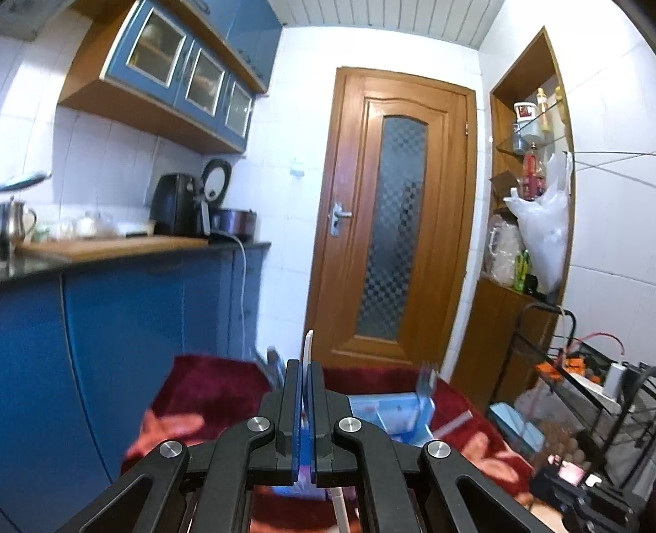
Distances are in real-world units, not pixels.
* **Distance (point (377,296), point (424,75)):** 4.7 feet
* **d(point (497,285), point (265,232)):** 4.2 feet
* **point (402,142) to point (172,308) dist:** 4.7 feet
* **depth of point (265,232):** 5.3 feet
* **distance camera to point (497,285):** 3.7 feet
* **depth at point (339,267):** 5.1 feet
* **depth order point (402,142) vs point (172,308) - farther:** point (402,142)
